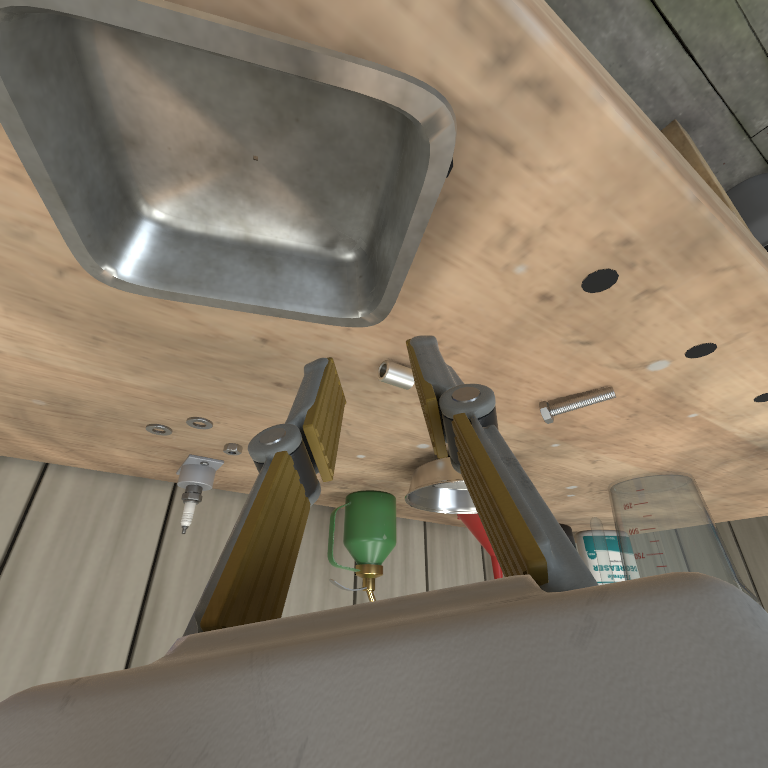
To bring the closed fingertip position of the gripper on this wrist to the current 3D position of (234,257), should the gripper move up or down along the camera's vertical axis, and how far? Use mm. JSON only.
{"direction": "up", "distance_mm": 63}

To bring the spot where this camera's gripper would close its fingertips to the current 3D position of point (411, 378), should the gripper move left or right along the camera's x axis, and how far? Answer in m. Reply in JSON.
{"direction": "right", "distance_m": 0.024}

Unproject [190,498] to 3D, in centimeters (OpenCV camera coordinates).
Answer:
(-22.7, 13.5, 48.2)

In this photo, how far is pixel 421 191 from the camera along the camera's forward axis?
0.14m

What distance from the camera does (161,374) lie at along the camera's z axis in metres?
0.32

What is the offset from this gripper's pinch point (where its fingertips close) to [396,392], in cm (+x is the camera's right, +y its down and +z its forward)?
(1.4, 0.5, 16.8)

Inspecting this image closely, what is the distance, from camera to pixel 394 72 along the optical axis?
111mm

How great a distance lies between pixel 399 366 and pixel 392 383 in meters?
0.01

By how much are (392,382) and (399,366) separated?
1.3 cm

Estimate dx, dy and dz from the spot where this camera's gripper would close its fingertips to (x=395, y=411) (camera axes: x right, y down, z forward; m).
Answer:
(0.014, 0.023, 0.199)

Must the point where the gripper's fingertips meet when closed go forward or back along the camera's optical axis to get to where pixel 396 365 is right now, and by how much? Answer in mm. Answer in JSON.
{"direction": "forward", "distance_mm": 122}

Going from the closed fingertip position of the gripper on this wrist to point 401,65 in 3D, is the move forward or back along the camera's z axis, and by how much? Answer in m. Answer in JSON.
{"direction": "back", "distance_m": 0.033}

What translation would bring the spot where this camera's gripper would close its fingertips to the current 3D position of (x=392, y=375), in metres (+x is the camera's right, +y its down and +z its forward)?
(0.010, -0.008, 0.118)

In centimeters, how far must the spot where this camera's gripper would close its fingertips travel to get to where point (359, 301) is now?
5.1

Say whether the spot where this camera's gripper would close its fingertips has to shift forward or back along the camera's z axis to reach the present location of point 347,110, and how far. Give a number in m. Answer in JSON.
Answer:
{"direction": "back", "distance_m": 0.022}

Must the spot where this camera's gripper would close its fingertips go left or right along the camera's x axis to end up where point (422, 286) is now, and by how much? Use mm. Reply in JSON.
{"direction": "right", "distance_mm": 25}

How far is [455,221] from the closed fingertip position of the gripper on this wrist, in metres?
0.09

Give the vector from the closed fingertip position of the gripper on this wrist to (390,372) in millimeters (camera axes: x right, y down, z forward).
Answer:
(8, -10, 117)

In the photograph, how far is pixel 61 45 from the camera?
12.6cm

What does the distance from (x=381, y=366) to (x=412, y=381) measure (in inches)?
0.99
